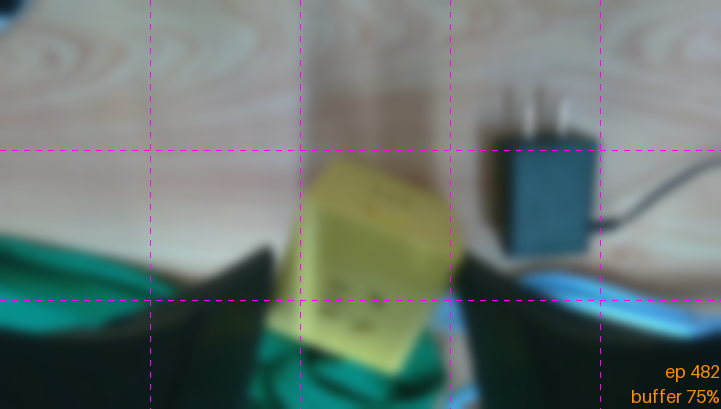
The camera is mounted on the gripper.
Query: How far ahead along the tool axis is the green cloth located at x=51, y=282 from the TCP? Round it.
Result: Counting only the direction the gripper points, the green cloth located at x=51, y=282 is ahead of the jaw tips by 2 centimetres.
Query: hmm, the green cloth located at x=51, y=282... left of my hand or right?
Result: With respect to the fingers, the green cloth located at x=51, y=282 is located on the left.
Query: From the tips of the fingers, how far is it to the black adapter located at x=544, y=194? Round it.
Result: The gap between the jaw tips and the black adapter located at x=544, y=194 is about 8 centimetres.
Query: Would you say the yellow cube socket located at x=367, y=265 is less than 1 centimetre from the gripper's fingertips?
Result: no
